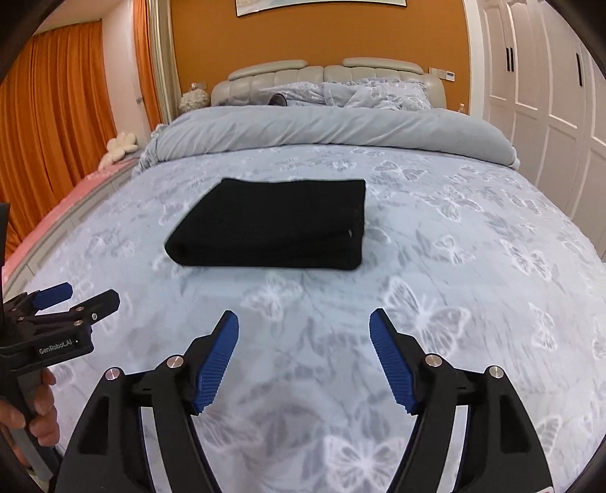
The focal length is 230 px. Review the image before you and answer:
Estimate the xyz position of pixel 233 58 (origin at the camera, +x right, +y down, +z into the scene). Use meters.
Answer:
(-0.625, -1.752, 1.475)

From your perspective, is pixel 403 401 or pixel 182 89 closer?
pixel 403 401

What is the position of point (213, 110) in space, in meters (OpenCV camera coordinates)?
(-0.479, -0.773, 1.009)

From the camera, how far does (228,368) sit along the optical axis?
21.4 centimetres

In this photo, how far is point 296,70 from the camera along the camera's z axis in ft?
4.553

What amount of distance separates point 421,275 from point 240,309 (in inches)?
9.34

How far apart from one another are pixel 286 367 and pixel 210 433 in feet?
0.342

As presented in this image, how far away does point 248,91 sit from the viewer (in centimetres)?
113.9

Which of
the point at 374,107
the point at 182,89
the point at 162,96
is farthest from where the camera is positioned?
the point at 182,89

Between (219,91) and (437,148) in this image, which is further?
(219,91)

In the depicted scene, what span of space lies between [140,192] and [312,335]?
0.817 metres

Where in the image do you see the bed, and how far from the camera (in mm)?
(473,266), 283 mm

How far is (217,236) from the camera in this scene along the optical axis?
31.2 cm

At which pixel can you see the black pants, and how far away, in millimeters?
(272, 225), 314 millimeters

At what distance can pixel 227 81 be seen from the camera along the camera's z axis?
1497 millimetres

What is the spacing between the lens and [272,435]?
16.1 centimetres

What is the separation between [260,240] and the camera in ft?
0.978

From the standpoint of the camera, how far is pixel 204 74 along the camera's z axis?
1604 mm

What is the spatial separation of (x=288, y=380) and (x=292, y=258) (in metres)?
0.154
